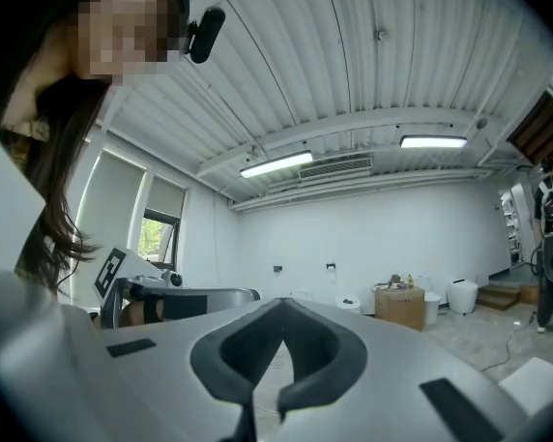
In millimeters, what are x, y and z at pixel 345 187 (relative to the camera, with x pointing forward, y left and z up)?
(2541, -1289, 647)

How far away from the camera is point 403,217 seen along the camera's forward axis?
225.1cm

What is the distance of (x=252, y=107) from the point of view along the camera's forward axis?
1497 millimetres

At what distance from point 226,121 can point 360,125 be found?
65.21 inches

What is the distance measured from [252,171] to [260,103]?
993 millimetres

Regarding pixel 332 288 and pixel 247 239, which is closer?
pixel 332 288

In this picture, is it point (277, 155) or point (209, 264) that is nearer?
point (277, 155)

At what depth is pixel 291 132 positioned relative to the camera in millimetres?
1731

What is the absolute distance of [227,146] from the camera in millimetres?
2117

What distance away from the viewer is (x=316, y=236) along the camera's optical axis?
114.30 inches

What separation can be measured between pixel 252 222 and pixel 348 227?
2232mm

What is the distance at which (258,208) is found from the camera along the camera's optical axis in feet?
11.948

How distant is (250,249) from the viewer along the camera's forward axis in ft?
11.402

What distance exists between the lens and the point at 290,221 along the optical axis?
10.613 ft

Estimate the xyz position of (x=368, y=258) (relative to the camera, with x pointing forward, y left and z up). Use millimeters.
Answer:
(2363, -1711, -693)

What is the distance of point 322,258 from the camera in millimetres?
2737

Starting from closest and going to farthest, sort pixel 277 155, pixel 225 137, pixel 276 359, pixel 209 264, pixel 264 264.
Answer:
pixel 276 359, pixel 225 137, pixel 277 155, pixel 209 264, pixel 264 264

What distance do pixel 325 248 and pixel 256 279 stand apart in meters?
1.701

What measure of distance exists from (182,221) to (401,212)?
4.193 meters

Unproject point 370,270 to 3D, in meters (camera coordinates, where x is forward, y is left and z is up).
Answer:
(2.290, -1.726, -0.899)

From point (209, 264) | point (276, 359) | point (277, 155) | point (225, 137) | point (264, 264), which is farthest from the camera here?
point (264, 264)

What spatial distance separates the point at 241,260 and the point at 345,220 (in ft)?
8.503

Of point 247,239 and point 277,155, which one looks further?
point 247,239
